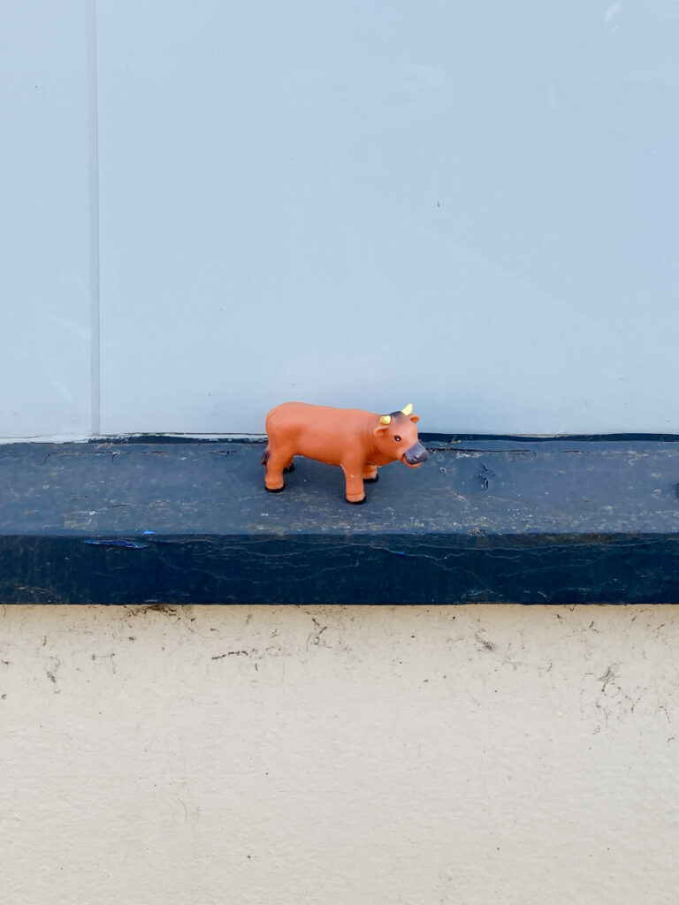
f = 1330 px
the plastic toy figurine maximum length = 6.0 cm
